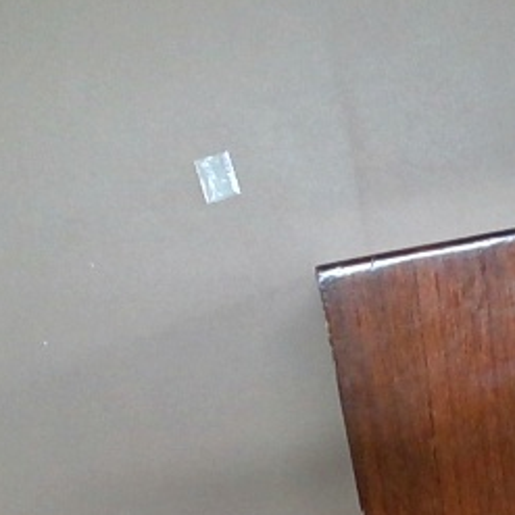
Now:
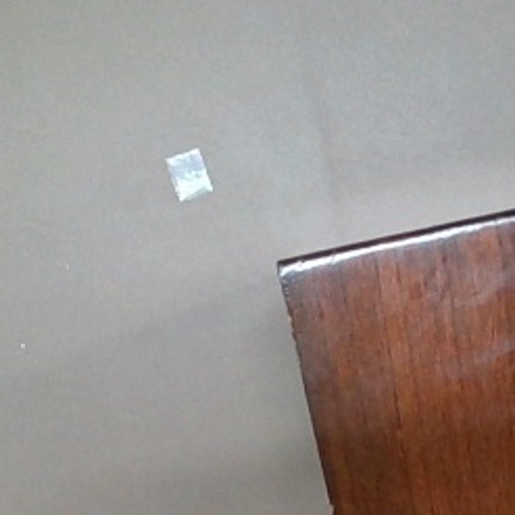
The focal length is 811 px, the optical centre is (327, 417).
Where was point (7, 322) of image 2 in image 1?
[30, 319]
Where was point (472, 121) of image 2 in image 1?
[501, 132]
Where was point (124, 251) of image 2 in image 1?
[149, 251]
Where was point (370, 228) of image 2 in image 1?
[401, 236]
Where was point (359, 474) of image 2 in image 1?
[391, 481]
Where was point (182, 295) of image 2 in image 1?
[206, 296]
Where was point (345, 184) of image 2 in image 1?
[372, 191]
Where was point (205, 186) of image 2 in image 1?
[233, 189]
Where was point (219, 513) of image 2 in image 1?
out of view
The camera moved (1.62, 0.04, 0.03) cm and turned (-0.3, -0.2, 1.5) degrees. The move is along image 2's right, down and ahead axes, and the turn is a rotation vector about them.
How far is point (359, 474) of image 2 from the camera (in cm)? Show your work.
Match in image 1: (391, 481)
Lens distortion: small
With the camera's turn undone = (391, 481) rotated by (0.3, 0.2, -1.5) degrees = (395, 475)
Disparity in x = 395 - 359 = 36 px
Pixels from centre = 395 - 327 = 68 px
Depth = (focal length * move right - pixels from centre * move ahead) / disparity = (811 * 1.62 - 68 * 0.03) / 36 = (1313.82 - 2.04) / 36 = 1311.78 / 36 = 36.4 cm
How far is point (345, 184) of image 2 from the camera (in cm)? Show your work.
Match in image 1: (372, 191)
Lens distortion: small
With the camera's turn undone = (372, 191) rotated by (0.3, 0.2, -1.5) degrees = (369, 185)
Disparity in x = 369 - 345 = 24 px
Pixels from centre = 369 - 327 = 42 px
Depth = (focal length * move right - pixels from centre * move ahead) / disparity = (811 * 1.62 - 42 * 0.03) / 24 = (1313.82 - 1.26) / 24 = 1312.56 / 24 = 54.7 cm
